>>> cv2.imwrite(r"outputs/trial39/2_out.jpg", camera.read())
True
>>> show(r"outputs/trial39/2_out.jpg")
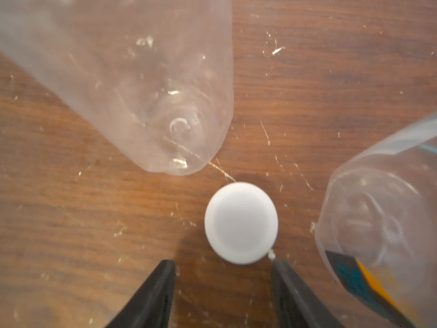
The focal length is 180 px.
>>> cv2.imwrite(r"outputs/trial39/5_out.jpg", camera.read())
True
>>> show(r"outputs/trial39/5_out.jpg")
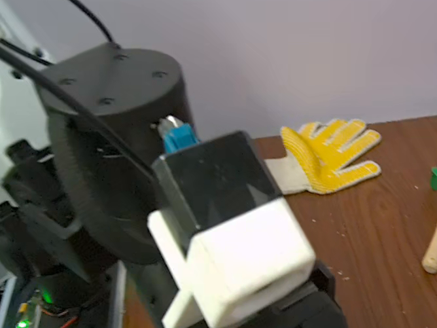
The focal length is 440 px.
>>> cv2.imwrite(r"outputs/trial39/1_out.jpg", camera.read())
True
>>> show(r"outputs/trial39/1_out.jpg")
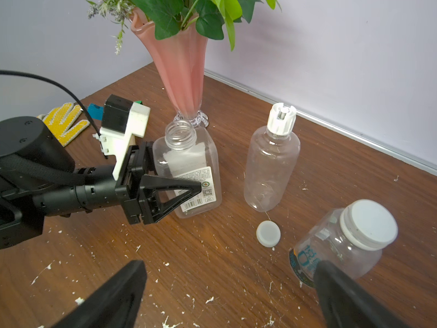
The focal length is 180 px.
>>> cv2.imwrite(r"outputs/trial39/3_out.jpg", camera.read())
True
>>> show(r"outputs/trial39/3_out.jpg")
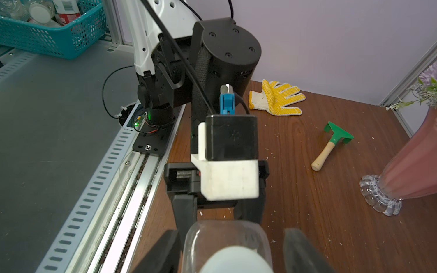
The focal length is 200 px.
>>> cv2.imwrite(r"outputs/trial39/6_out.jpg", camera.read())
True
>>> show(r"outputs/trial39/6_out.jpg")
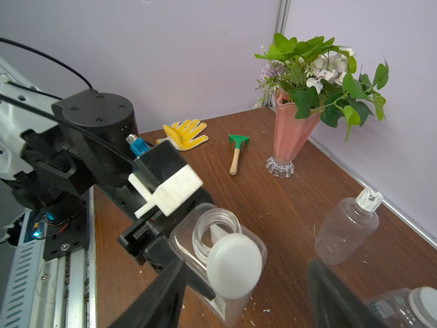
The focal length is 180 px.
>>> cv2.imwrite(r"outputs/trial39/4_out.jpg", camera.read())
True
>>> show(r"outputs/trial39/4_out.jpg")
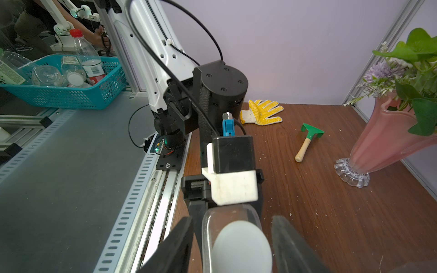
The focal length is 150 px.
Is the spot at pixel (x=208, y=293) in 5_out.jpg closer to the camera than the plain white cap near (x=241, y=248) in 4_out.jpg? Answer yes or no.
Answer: no
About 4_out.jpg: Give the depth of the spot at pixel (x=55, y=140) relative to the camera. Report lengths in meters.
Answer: approx. 0.520 metres
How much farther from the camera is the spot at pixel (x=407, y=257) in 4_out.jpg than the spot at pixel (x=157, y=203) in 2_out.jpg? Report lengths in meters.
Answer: 0.223 metres
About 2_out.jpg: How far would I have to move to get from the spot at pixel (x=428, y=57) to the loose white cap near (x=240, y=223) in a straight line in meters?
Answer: approx. 0.183 metres
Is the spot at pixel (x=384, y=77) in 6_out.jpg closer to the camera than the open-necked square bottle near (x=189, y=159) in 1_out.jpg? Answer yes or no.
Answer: no
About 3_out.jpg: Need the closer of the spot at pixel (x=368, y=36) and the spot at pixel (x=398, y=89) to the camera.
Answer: the spot at pixel (x=368, y=36)
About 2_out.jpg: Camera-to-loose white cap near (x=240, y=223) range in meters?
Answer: approx. 0.104 metres
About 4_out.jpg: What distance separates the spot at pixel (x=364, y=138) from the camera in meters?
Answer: approx. 0.380 metres
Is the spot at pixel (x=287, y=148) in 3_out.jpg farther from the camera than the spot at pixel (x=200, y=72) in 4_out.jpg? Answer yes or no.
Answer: yes
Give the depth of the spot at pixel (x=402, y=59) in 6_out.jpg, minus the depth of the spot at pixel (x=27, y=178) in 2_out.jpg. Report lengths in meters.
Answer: 0.273 metres
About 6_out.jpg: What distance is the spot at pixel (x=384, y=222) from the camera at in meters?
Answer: approx. 0.455 metres
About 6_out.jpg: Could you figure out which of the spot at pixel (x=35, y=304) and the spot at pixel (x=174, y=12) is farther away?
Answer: the spot at pixel (x=174, y=12)
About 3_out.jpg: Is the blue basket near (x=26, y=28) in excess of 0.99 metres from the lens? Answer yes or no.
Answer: no
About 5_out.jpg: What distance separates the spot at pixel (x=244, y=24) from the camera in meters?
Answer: approx. 0.688 metres
